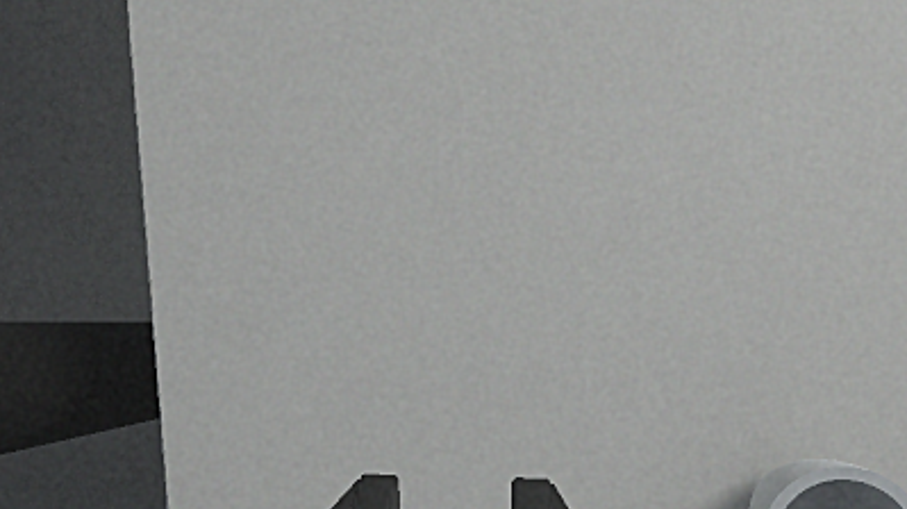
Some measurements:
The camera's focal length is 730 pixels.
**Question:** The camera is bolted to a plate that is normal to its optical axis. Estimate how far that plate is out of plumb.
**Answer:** 79°

